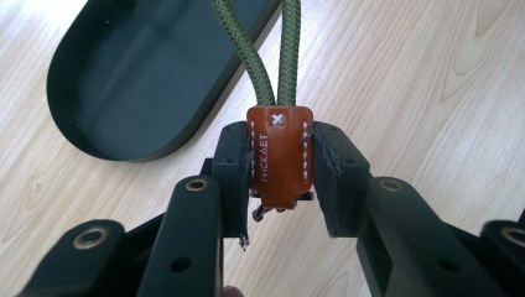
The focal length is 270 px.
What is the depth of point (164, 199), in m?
0.260
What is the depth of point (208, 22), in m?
0.277
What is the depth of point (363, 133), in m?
0.249
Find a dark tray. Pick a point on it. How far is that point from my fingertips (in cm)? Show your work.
Where the fingertips would meet: at (274, 136), depth ~ 10.8 cm
Dark tray: at (145, 63), depth ~ 27.8 cm
Forward = object depth - fingertip depth = 27.8 - 10.8 = 17.0 cm
Right of the fingertips ~ -12.7 cm
Down from the fingertips ~ -8.4 cm
Straight-line distance = sqrt(forward**2 + right**2 + down**2) = sqrt(17.0**2 + (-12.7)**2 + (-8.4)**2) = 22.8 cm
